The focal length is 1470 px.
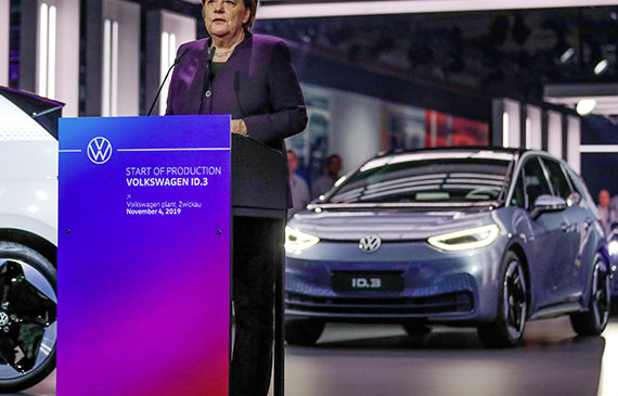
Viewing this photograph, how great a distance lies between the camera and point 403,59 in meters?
30.8

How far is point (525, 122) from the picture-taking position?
3086 cm

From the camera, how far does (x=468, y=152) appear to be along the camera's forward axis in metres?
11.8

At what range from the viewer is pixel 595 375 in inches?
344

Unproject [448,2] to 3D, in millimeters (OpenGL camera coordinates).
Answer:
(1536, 2152, -16247)

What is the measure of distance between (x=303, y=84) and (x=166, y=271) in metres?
20.5

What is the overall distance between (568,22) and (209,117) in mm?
24193

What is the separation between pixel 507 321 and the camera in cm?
1071

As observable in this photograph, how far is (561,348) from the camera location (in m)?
11.0

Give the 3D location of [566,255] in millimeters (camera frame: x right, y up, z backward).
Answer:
(2085, -465, -11913)

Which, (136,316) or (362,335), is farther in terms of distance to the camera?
(362,335)

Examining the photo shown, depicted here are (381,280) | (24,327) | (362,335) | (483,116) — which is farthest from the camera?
(483,116)

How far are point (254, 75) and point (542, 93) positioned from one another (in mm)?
23627

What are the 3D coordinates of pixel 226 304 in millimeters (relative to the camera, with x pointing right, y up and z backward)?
(-298, -381, -5283)

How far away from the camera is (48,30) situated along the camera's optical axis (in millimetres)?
13934

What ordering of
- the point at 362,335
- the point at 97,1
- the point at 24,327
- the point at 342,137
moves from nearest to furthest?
the point at 24,327, the point at 362,335, the point at 97,1, the point at 342,137

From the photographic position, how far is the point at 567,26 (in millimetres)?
28825

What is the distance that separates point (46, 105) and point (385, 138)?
21.8 metres

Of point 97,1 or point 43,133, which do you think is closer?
point 43,133

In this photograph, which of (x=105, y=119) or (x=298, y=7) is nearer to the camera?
(x=105, y=119)

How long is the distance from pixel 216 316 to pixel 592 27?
24.3 m

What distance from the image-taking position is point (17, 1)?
13.8 metres

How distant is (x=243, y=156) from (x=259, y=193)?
0.19m
